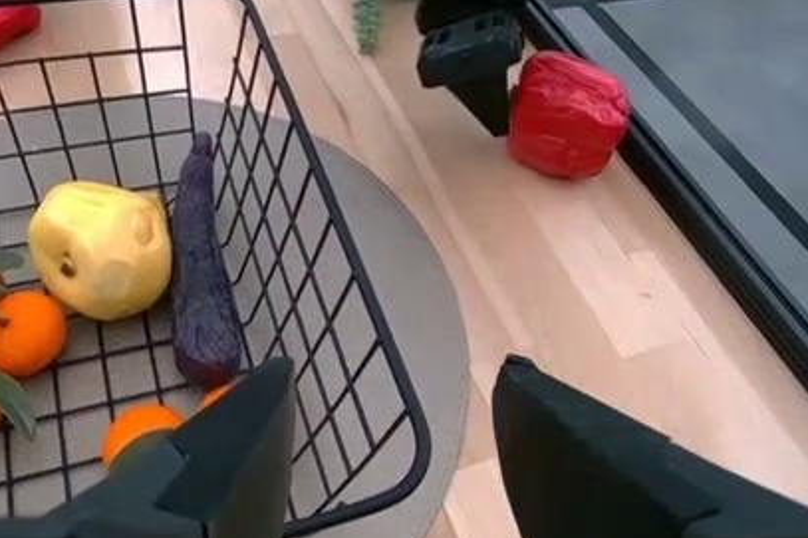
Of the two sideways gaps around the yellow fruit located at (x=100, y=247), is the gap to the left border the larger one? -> no
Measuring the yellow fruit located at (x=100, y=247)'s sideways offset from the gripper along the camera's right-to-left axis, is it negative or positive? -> positive
